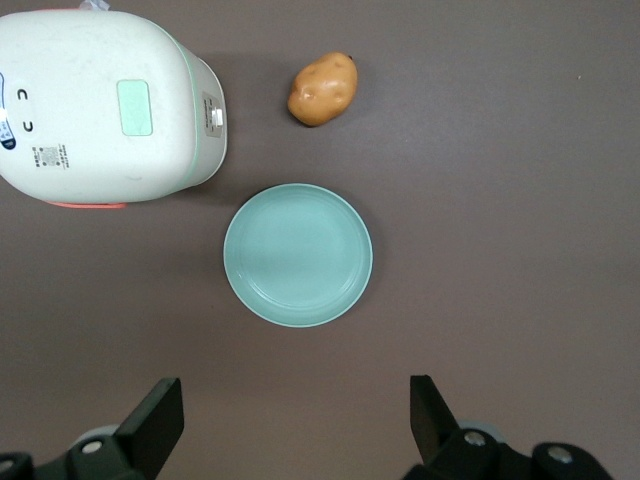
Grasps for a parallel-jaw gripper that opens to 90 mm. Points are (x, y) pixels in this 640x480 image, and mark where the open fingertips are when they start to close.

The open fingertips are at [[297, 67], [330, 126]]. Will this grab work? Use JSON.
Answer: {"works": true}

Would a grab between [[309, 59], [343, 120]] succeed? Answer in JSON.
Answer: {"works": true}

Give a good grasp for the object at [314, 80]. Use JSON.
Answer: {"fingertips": [[304, 59], [343, 123]]}

